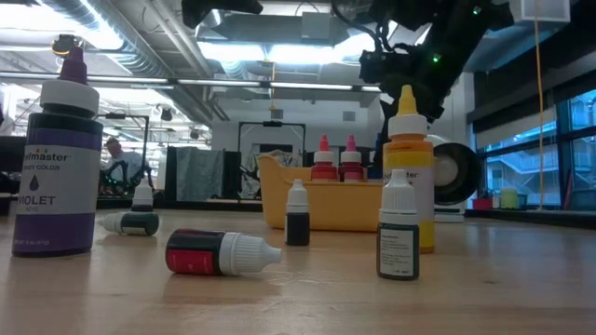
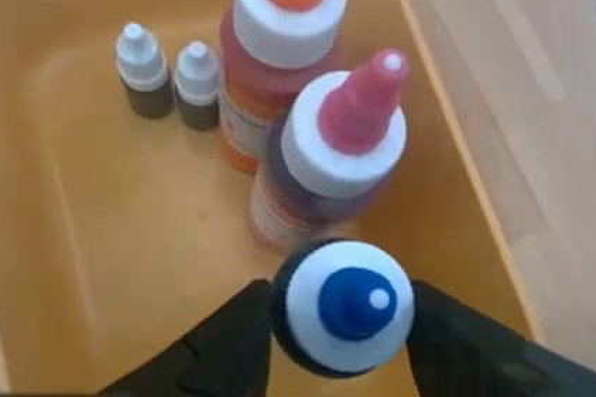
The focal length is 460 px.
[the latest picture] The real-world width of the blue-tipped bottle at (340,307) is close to 1.1 in.
